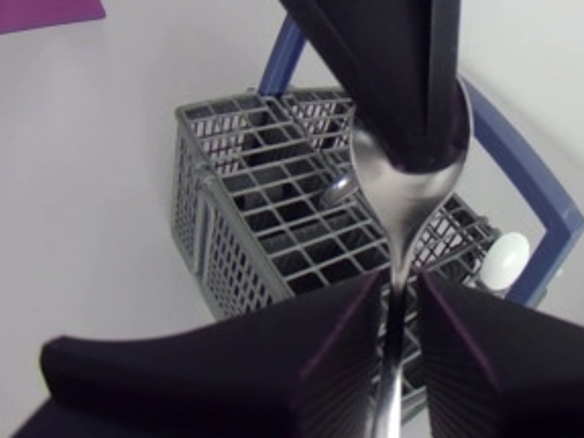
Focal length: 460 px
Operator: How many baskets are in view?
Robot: One
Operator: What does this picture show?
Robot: A black gripper holds a shiny metal spoon above a grey cutlery basket with a blue handle on a pale surface.
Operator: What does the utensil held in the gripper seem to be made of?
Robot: Shiny metal
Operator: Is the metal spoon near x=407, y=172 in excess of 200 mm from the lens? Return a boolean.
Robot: False
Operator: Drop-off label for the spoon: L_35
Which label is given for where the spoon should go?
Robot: The spoon should go to L_35.
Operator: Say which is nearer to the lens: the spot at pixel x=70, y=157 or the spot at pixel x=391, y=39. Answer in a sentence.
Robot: Between the spot at pixel x=70, y=157 and the spot at pixel x=391, y=39, the one more in the foreground is the spot at pixel x=391, y=39.
